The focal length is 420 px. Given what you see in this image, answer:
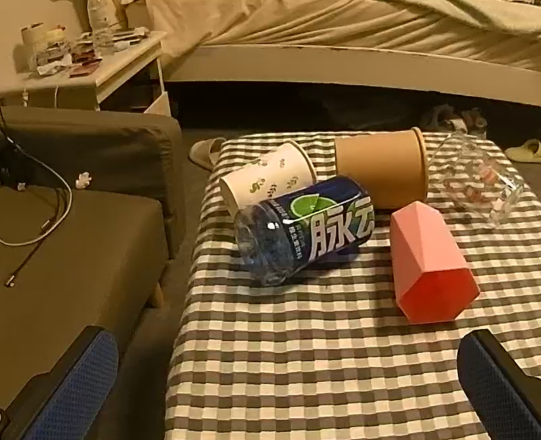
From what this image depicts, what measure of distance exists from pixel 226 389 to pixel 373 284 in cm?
15.6

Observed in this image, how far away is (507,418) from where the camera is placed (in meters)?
0.077

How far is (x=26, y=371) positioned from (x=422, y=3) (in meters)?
1.441

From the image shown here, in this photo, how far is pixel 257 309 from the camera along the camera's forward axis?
0.337 m

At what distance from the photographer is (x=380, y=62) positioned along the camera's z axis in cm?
131.7

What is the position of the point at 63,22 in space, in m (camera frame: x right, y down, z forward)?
(-0.756, -0.708, 1.254)

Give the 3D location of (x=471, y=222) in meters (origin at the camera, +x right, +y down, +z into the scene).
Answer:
(0.214, 0.003, 0.408)

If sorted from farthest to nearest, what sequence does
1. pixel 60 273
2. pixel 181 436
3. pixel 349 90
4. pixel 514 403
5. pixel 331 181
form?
pixel 349 90, pixel 60 273, pixel 331 181, pixel 181 436, pixel 514 403

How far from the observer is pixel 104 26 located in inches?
40.48

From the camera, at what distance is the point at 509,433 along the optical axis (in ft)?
0.246

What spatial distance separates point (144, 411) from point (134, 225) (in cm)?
37.4

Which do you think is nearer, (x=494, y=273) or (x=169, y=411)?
(x=169, y=411)

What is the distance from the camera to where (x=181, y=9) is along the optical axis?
1336mm

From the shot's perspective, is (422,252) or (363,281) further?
(363,281)

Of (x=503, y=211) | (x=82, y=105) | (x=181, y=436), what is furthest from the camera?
(x=82, y=105)

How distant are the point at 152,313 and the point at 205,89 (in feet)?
3.948

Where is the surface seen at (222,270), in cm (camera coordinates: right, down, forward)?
(-4.3, 4.5, 36.9)

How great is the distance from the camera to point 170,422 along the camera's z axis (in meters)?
0.260

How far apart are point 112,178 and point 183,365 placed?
63.8 cm

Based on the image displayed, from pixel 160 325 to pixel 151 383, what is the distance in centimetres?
15.0

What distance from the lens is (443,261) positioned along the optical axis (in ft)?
0.943

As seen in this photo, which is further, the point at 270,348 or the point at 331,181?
the point at 331,181

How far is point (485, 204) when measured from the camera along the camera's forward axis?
0.430 metres
